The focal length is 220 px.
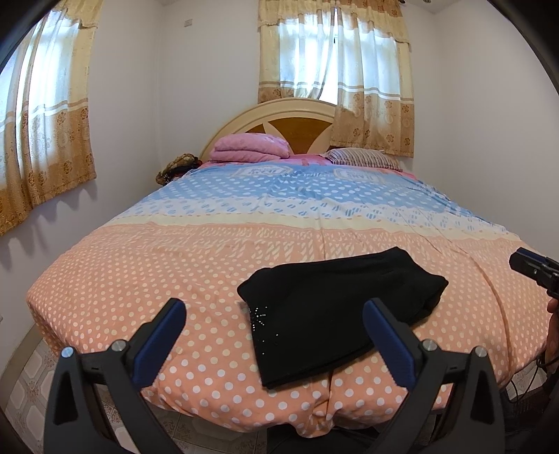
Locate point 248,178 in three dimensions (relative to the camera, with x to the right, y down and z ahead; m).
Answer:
(-0.116, -0.292, 1.005)

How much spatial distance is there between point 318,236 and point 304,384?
34.5 centimetres

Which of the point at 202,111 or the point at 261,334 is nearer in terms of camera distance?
the point at 261,334

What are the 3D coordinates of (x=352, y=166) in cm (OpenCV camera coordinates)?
(57.2, -51.2, 139.1)

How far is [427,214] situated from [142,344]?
32.78 inches

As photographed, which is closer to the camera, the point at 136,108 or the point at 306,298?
the point at 306,298

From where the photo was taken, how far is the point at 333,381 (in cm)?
19.2

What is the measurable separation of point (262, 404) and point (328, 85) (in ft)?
6.84

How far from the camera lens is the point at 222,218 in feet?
1.90

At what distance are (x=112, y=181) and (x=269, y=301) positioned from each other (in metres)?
1.74

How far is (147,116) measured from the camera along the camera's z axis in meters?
1.59

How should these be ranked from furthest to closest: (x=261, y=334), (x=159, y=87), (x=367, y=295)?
(x=159, y=87), (x=367, y=295), (x=261, y=334)

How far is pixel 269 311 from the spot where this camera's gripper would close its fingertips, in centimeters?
12.6

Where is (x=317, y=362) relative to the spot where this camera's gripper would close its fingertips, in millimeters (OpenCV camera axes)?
(47, 96, 63)

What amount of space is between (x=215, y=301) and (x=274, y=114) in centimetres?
180.9

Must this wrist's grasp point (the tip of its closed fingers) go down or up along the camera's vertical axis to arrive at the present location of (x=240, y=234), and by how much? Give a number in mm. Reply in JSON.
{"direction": "up", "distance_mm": 43}

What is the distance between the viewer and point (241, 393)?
0.606ft

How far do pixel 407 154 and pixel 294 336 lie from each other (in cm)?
213.9

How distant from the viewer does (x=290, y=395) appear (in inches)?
7.16

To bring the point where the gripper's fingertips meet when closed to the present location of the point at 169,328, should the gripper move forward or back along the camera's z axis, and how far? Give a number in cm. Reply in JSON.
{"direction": "back", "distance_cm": 4.8}

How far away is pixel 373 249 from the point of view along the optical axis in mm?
419

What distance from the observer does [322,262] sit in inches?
12.01

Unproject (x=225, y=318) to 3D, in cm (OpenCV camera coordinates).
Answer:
(-6.4, 11.0, 27.5)

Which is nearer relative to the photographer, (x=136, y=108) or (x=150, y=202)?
(x=150, y=202)

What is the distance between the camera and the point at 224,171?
1.16m

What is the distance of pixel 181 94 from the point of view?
1.65m

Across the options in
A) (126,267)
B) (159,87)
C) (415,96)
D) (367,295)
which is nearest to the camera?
(367,295)
